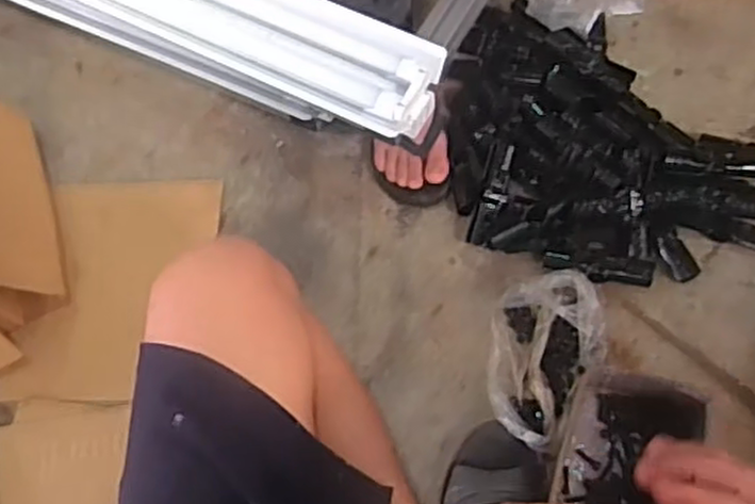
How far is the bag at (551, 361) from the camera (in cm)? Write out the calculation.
Endpoints: (546, 273), (546, 453)
Physical size ~ 20.2 cm
Apparent size = 453 - 273 = 180 px
Focal length ~ 770 px
Distance = focal length * physical size / apparent size = 770 * 20.2 / 180 = 86.4 cm
